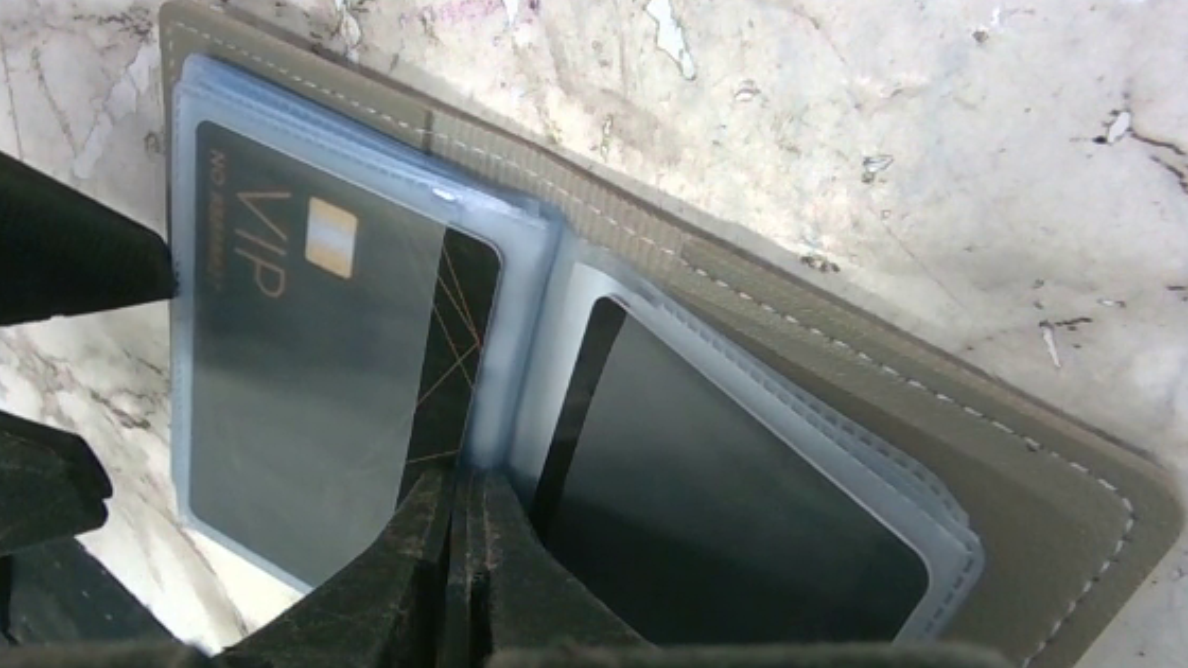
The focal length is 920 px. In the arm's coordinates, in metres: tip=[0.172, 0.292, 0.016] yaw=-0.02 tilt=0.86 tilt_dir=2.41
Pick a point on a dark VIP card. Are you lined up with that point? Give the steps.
Dark VIP card: at (323, 374)
Going straight down, the gripper lands at: (492, 475)
Gap right in the picture: about -0.022 m
Gap up in the picture: about 0.018 m
Picture right, in the arm's axes = (cos(yaw), sin(yaw)) = (cos(-0.02), sin(-0.02)) = (1.000, -0.020)
Picture up, in the arm's axes = (-sin(yaw), cos(yaw)) = (0.020, 1.000)
Move = gap right * picture right + gap up * picture up = -0.022 * (1.000, -0.020) + 0.018 * (0.020, 1.000) = (-0.022, 0.018) m
New position = tip + move = (0.172, 0.292) + (-0.022, 0.018) = (0.150, 0.310) m
Distance to move = sqrt((-0.022)^2 + 0.018^2) = 0.028 m
Lined up (within 0.02 m)? 0.028 >= 0.02, so no
